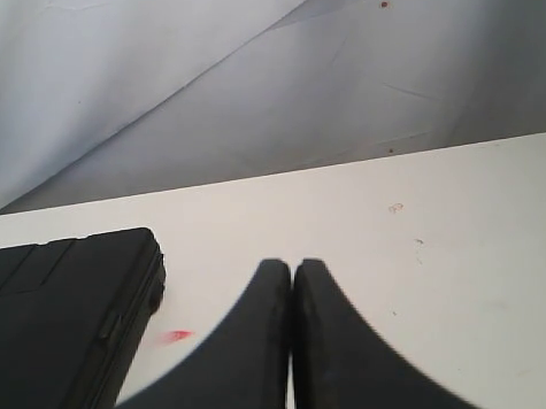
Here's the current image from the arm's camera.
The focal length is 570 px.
Query: Depth of the case @ (22,333) from the viewer? Reply in plain English.
Result: In this image, the depth of the case @ (22,333) is roughly 16.6 inches.
Query: What's the range from the camera to the spot at (256,365)? Reply in plain English.
Result: By my estimate, the spot at (256,365) is 3.0 inches from the camera.
Query: Let me know the depth of the spot at (264,399). Reply in plain English.
Result: Along the camera's viewing axis, the spot at (264,399) is 2.7 inches out.
Query: how far away is the spot at (264,399) from the case @ (22,333)
Reply in plain English.
Result: The vector from the case @ (22,333) to the spot at (264,399) has a length of 15.9 inches.
